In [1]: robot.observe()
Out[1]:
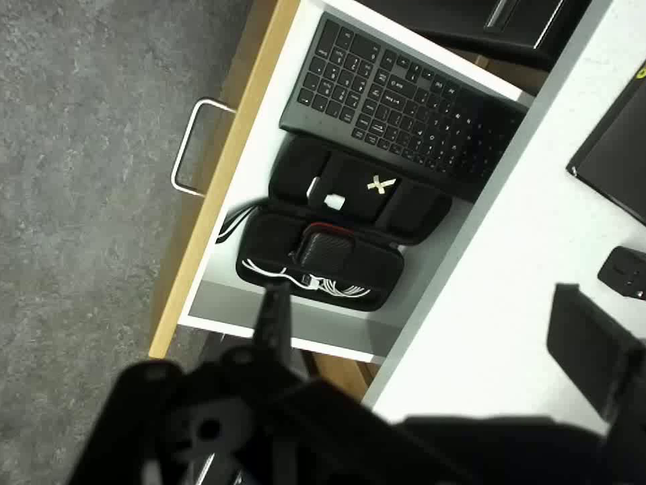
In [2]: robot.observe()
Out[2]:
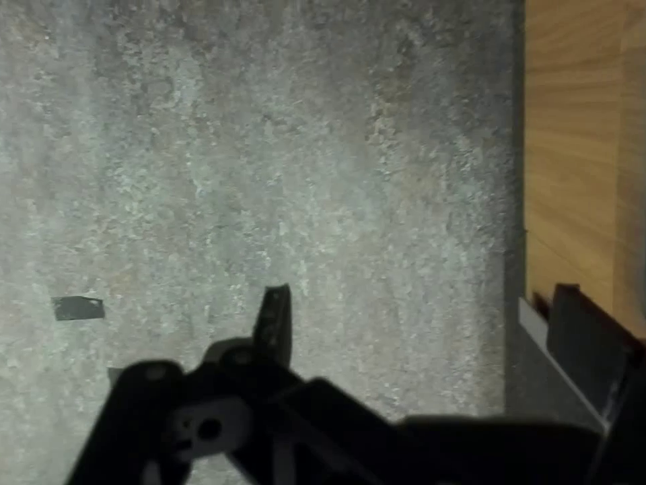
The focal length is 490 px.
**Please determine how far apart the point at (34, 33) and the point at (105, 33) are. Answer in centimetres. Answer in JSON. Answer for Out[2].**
{"answer_cm": 12.2}

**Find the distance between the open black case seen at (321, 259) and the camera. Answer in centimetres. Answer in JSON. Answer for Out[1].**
{"answer_cm": 63.5}

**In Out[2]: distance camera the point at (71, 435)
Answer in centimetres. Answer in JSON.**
{"answer_cm": 106.6}

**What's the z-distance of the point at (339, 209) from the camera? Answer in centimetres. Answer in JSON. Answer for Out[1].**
{"answer_cm": 64.4}

